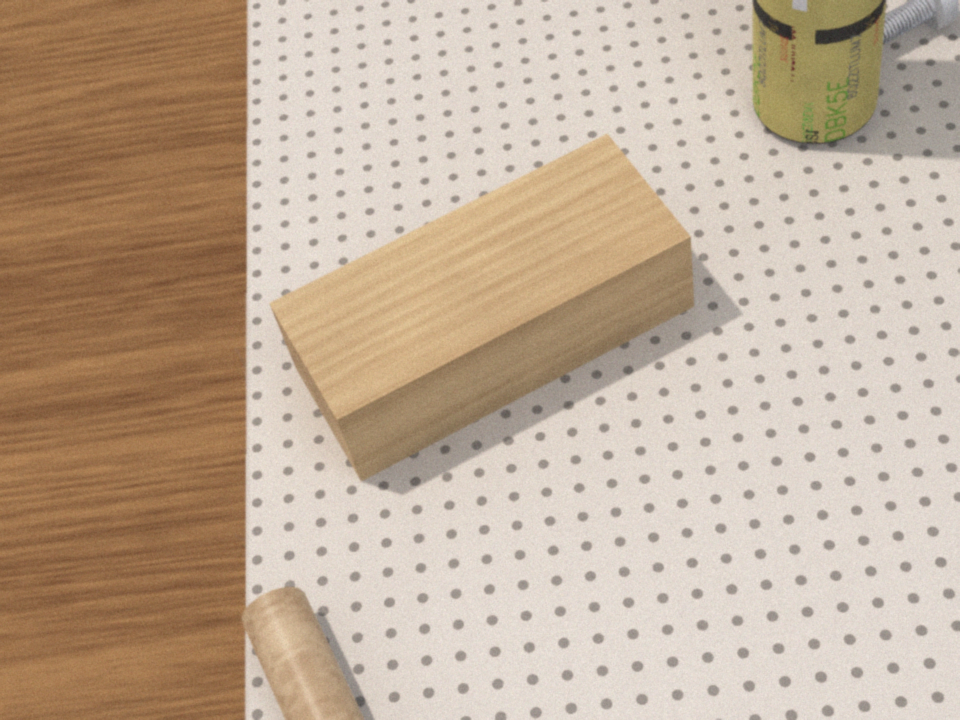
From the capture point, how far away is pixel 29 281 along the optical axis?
1.68m

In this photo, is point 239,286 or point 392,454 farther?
point 239,286

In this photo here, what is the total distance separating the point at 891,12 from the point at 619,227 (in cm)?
18.0

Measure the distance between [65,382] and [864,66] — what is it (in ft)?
3.57

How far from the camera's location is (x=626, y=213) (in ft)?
2.13

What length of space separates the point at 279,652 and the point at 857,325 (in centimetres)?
25.9

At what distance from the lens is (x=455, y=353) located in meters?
0.62

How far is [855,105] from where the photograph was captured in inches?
27.38

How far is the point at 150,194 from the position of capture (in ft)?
5.66

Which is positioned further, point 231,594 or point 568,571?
point 231,594

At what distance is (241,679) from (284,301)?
823 millimetres

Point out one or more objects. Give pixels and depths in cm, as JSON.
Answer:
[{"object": "bolt", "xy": [918, 16], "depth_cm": 72.9}]

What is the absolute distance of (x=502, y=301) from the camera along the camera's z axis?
0.63m

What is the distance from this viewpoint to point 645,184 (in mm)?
656

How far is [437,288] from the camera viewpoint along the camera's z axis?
2.106 feet

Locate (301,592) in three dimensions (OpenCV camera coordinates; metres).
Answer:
(-0.065, 0.085, 0.609)

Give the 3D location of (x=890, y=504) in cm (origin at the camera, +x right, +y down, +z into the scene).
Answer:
(15.1, 5.3, 61.7)

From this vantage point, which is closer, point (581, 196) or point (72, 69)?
point (581, 196)
